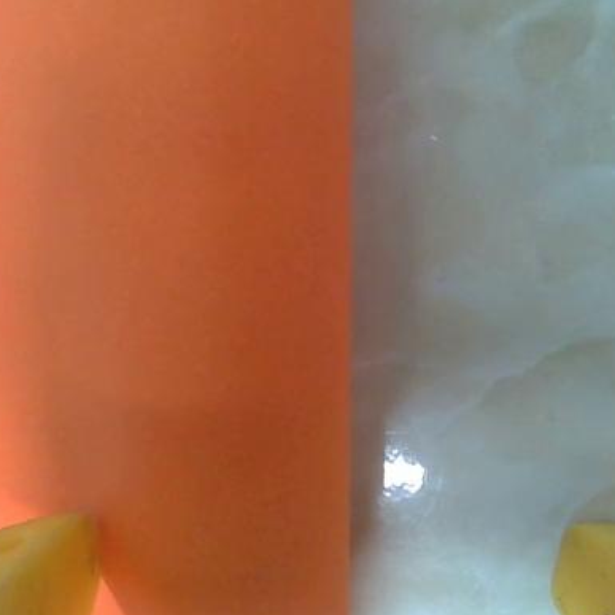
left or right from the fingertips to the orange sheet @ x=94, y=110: Left
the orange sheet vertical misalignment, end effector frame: Up 6.1 centimeters
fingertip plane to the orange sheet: 0.8 centimeters
